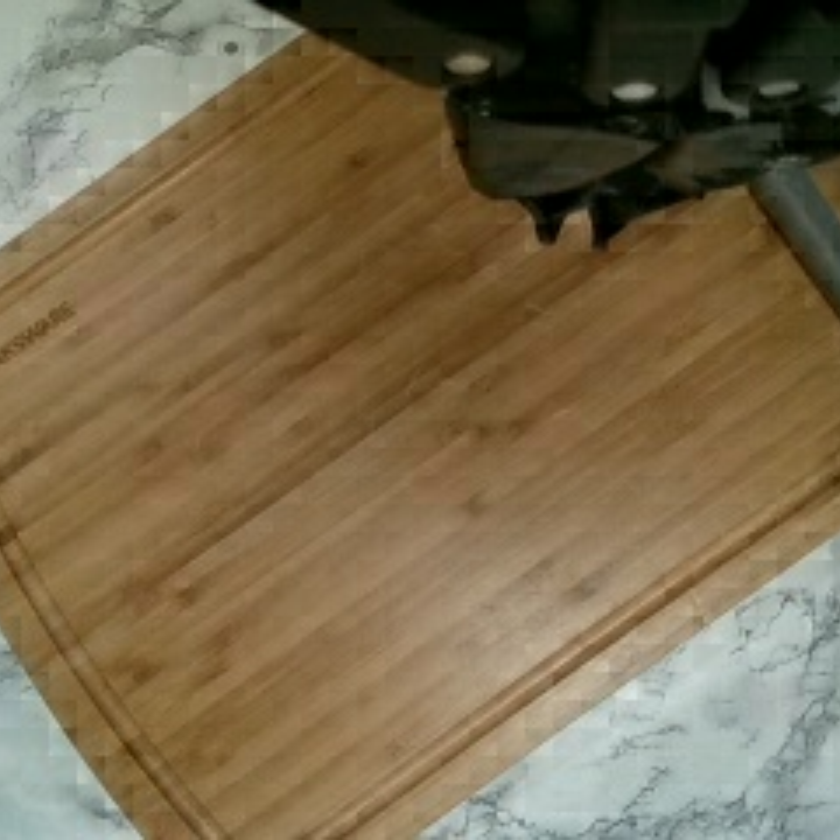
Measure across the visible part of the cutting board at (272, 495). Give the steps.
Physical span ≈ 32.0 cm
Opposite edges: (29, 670), (669, 210)
Span in the image = sqrt((669 - 29)^2 + (670 - 210)^2) = 788 px
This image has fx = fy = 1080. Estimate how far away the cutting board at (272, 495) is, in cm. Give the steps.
Depth = focal length * physical span / span in the image = 1080 * 32.0 / 788 = 43.9 cm
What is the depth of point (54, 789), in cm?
43.3
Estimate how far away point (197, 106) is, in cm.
47.1
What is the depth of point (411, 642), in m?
0.43
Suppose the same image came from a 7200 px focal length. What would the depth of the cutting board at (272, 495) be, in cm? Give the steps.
Depth = focal length * physical span / span in the image = 7200 * 32.0 / 788 = 292.4 cm
